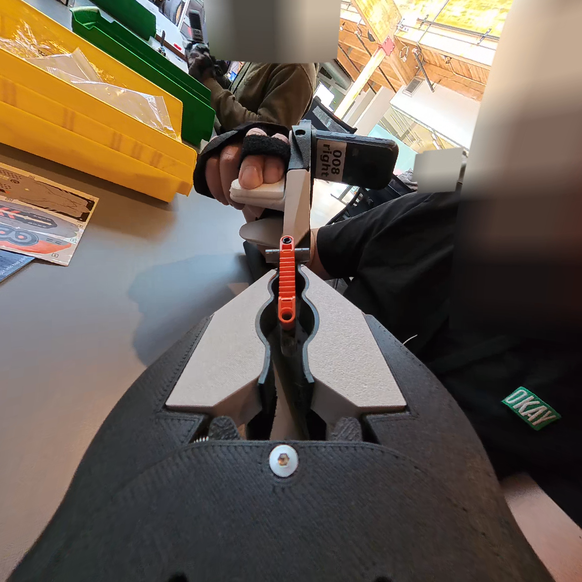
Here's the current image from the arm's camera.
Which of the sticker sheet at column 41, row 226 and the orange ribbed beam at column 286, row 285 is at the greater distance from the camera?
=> The sticker sheet
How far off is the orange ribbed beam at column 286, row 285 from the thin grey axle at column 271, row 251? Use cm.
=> 3.5 cm
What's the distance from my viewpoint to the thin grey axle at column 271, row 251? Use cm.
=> 14.6 cm
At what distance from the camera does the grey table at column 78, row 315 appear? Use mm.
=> 218 mm
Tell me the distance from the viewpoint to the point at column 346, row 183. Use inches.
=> 10.5 in
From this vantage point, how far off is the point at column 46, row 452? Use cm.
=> 15.6 cm
